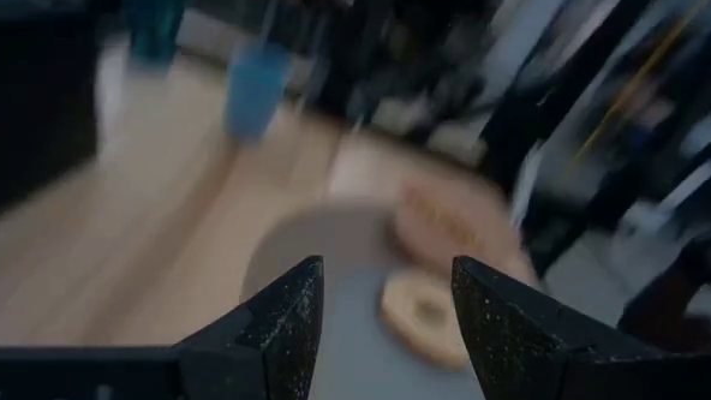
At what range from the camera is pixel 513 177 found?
714 mm

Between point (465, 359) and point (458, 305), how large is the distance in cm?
30.0

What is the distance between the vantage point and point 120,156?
423 mm

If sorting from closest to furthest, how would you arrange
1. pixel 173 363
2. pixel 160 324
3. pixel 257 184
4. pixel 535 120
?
pixel 173 363 → pixel 160 324 → pixel 257 184 → pixel 535 120

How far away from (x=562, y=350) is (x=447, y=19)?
0.349m

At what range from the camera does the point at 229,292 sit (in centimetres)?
34.0

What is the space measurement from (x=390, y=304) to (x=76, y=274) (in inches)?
10.58

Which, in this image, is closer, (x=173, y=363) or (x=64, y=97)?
(x=173, y=363)

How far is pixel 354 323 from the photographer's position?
361 mm

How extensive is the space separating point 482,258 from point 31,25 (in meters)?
0.451

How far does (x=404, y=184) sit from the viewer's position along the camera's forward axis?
506 mm

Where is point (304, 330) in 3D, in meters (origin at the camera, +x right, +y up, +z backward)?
(-0.011, -0.028, -0.083)

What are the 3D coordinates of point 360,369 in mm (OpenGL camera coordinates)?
(5, -143, -325)

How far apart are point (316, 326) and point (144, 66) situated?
63.5 cm

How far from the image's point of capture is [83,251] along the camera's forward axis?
315 mm

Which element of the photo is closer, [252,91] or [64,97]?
[64,97]

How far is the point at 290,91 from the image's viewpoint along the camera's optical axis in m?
0.705

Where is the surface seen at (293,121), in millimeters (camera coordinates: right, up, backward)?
(-103, 129, -650)

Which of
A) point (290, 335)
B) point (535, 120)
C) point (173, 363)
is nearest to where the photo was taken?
point (173, 363)

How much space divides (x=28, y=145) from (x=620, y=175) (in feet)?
2.958

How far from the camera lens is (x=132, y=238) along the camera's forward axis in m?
0.346

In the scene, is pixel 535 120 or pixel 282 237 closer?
pixel 282 237

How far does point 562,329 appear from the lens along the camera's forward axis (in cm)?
6.4
